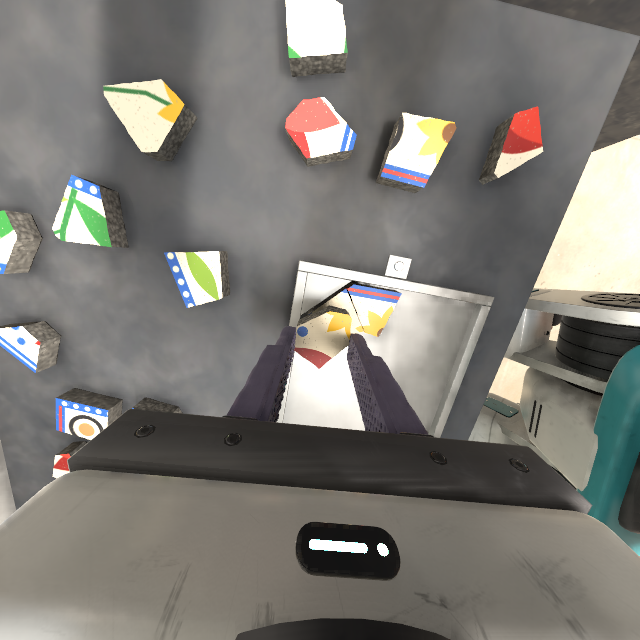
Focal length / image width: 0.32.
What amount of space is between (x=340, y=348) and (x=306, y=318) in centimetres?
4.0

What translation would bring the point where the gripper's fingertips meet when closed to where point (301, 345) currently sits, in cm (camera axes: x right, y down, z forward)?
(-1.8, 0.2, -0.4)

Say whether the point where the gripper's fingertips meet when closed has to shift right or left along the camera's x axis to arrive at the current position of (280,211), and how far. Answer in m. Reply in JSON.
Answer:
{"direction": "left", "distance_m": 0.040}

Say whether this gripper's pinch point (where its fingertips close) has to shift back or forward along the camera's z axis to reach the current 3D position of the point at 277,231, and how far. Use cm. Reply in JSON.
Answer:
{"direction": "forward", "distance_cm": 3.0}

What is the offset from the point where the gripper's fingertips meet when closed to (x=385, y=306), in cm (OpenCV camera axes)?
(6.2, -3.3, 2.3)

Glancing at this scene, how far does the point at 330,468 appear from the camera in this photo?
2.38 inches

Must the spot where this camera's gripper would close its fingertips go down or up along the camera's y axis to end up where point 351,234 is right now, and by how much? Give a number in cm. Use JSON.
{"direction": "up", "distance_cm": 10.6}

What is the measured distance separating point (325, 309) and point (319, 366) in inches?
1.99

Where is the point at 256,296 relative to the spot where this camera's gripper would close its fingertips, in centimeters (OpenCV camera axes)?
(-7.0, -4.5, 4.8)

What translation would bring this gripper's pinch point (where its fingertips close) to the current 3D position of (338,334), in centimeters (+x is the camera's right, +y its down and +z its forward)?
(1.4, -0.8, -0.6)

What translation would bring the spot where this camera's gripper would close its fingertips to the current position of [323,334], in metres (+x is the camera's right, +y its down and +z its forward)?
(0.001, -0.008, -0.006)

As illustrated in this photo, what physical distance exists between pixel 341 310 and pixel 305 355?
5.0 centimetres

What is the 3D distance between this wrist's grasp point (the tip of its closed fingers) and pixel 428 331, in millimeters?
129

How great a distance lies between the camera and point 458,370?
262 mm

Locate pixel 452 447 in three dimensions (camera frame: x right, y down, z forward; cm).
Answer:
(4.1, 3.9, 7.3)

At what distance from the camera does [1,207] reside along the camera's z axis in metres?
0.232

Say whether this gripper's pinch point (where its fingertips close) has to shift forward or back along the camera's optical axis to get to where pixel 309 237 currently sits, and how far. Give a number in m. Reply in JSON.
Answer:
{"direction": "forward", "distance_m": 0.032}

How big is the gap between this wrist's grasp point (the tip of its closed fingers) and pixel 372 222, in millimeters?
130

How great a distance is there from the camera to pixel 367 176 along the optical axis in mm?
224

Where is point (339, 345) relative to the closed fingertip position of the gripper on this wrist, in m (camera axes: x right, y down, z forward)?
(0.015, 0.002, -0.003)
